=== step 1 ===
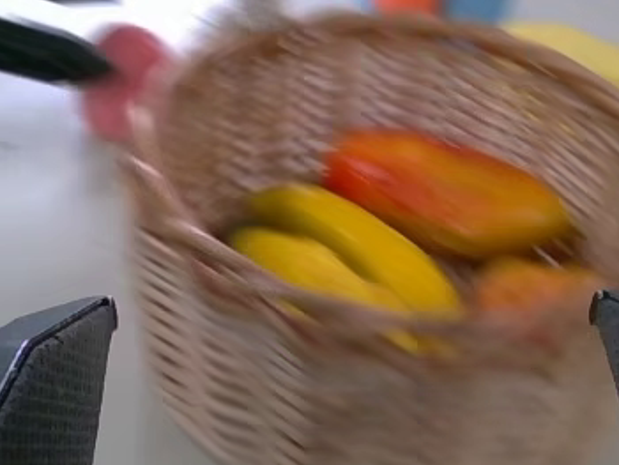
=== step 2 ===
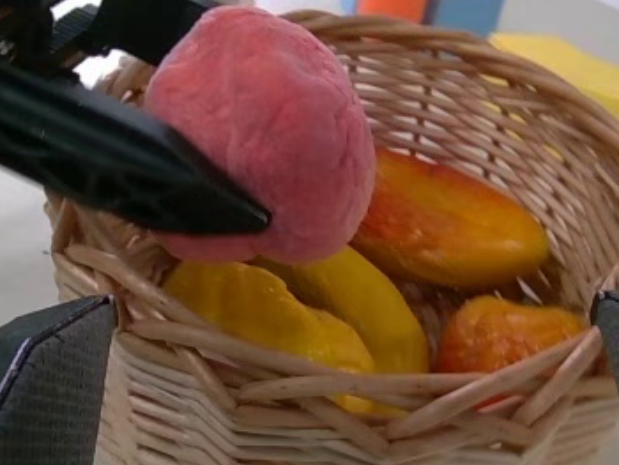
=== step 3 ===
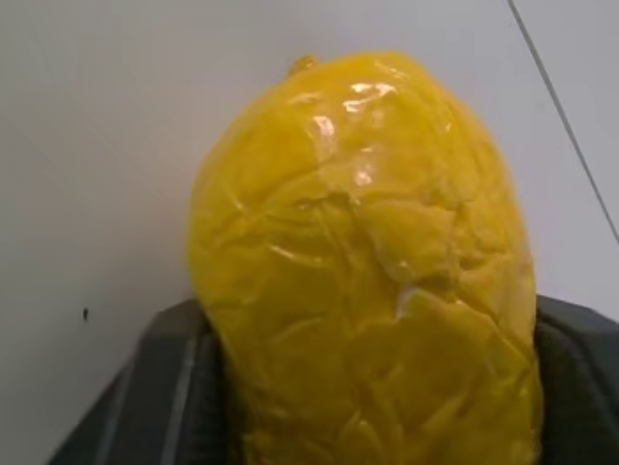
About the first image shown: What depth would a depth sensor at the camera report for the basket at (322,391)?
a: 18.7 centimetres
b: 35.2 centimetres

a

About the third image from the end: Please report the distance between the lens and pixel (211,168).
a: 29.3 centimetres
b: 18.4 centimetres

a

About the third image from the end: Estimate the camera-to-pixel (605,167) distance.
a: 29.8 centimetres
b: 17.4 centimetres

a

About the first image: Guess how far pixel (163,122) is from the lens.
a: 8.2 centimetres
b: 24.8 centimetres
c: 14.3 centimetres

b

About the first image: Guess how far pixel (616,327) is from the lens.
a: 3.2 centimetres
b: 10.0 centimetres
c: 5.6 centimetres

b

